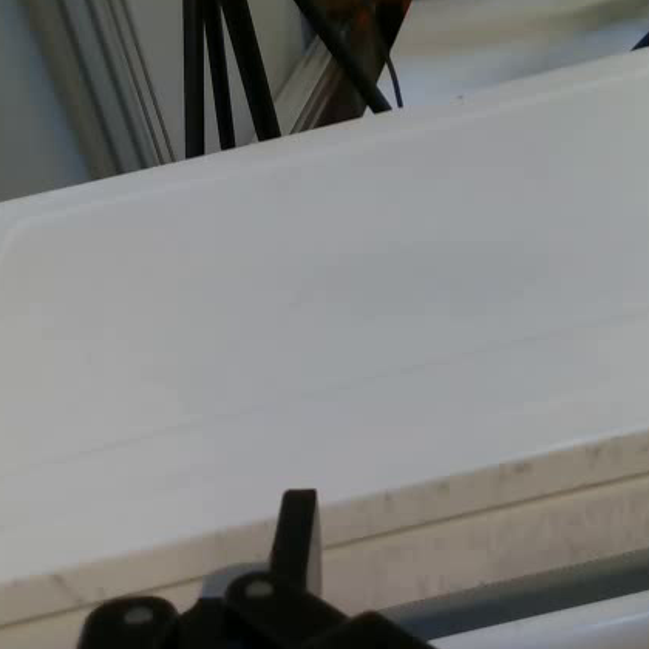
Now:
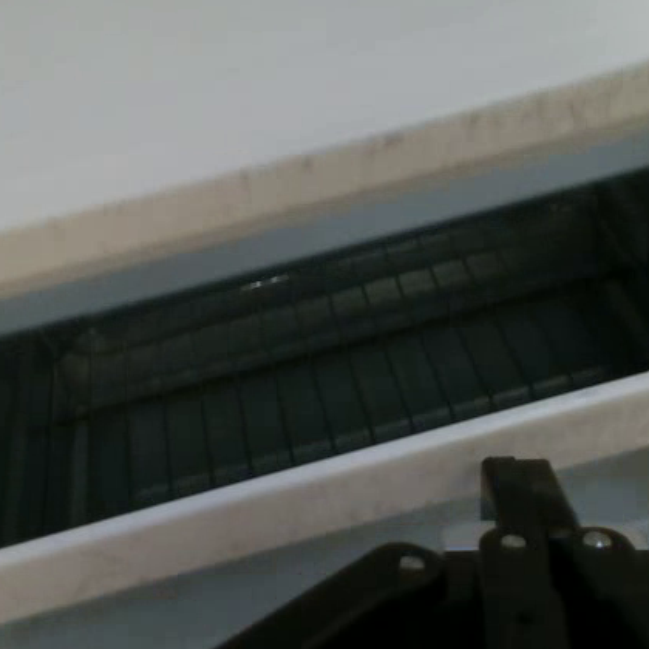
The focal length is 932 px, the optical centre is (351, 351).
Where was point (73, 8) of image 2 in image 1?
[220, 291]
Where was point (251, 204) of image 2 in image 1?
[391, 519]
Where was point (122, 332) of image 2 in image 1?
hidden
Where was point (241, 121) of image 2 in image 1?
[382, 437]
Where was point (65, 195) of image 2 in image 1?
[229, 508]
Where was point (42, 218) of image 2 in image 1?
[209, 532]
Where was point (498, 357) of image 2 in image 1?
hidden
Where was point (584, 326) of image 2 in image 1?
out of view
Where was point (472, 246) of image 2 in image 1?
hidden
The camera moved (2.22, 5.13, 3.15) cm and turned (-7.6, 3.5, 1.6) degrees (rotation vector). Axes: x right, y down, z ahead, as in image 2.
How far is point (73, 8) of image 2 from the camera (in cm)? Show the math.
In image 1: (220, 291)
Lens distortion: small
With the camera's turn undone = (220, 291) rotated by (7.6, -3.5, -1.6) degrees = (155, 168)
Shift in y = 168 - 8 = 160 px
Pixels from centre = 168 - 351 = -183 px
Depth = (focal length * move down - pixels from centre * move ahead) / shift = (932 * 5.13 - (-183) * 3.15) / 160 = (4781.16 - (-576.45)) / 160 = 5357.61 / 160 = 33.5 cm
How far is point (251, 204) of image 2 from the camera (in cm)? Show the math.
In image 1: (391, 519)
Lens distortion: small
With the camera's turn undone = (391, 519) rotated by (7.6, -3.5, -1.6) degrees = (337, 393)
Shift in y = 393 - 204 = 189 px
Pixels from centre = 393 - 351 = 42 px
Depth = (focal length * move down - pixels from centre * move ahead) / shift = (932 * 5.13 - 42 * 3.15) / 189 = (4781.16 - 132.3) / 189 = 4648.86 / 189 = 24.6 cm
